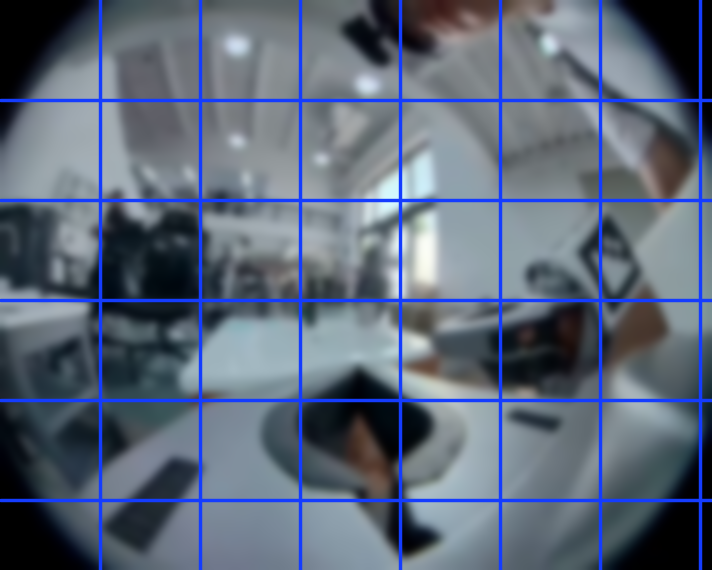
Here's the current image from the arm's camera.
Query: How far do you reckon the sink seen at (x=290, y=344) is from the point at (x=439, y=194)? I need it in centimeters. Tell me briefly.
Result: roughly 383 cm
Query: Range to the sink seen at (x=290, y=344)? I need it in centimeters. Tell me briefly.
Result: About 41 cm.
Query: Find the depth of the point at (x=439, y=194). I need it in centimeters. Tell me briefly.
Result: I'd say 305 cm.
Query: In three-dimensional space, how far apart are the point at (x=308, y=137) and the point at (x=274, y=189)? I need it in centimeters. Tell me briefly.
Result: My estimate is 247 cm.
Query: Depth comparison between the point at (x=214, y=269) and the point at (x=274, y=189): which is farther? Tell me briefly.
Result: The point at (x=274, y=189) is the more distant one.
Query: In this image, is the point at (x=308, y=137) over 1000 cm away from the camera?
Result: No
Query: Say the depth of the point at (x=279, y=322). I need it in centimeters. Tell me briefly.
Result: Roughly 60 cm.
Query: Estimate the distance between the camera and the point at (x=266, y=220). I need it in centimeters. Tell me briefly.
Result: Somewhere near 563 cm.
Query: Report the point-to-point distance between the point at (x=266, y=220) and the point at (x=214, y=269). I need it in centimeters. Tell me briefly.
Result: About 273 cm.
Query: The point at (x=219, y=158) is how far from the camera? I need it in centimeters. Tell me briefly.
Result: Depth: 460 cm.
